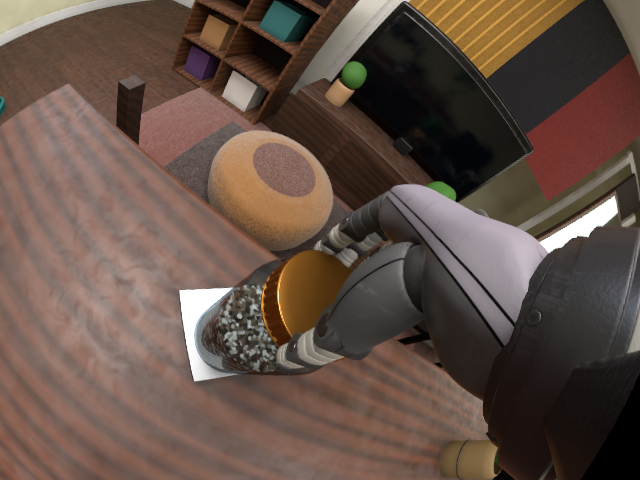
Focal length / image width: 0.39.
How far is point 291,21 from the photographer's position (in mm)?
1125

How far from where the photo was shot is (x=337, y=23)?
4.109ft

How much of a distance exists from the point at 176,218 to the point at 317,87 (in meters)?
1.50

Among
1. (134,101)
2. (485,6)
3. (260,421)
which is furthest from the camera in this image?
(485,6)

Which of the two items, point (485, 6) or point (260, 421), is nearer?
point (260, 421)

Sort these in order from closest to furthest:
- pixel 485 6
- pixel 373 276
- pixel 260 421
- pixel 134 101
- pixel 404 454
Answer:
pixel 373 276 → pixel 260 421 → pixel 404 454 → pixel 134 101 → pixel 485 6

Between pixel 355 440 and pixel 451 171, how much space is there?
5.929 ft

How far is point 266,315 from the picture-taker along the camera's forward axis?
6.09 inches

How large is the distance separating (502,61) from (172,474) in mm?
2434

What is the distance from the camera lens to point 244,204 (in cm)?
105.3

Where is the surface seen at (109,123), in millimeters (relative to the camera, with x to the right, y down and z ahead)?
(-424, -235, 345)

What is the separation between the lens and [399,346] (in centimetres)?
51.8

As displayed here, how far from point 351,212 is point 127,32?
3.06 meters

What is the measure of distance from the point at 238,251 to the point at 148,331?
0.648 feet

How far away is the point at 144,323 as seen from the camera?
27.5 cm

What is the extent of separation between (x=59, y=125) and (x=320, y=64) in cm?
213.9

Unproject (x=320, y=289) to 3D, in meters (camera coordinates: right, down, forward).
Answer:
(0.000, 0.034, 0.171)

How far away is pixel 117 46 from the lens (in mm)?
1241

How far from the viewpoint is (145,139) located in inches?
44.57

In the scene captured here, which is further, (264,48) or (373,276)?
(264,48)

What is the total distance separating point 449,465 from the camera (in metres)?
0.39

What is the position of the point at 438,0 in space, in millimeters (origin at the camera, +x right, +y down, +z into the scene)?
(828, -1674, 1053)
